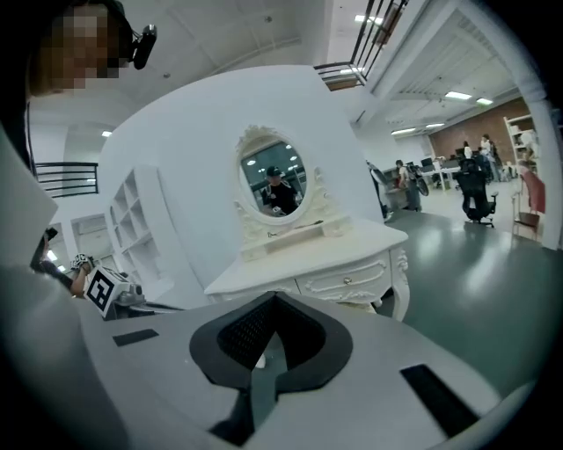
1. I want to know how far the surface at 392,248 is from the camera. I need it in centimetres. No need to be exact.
43
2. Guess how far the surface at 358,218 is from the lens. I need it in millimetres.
797
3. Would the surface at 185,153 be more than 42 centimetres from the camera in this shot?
yes
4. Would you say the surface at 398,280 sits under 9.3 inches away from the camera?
no
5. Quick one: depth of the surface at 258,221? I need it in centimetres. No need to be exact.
87
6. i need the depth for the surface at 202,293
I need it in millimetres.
1060
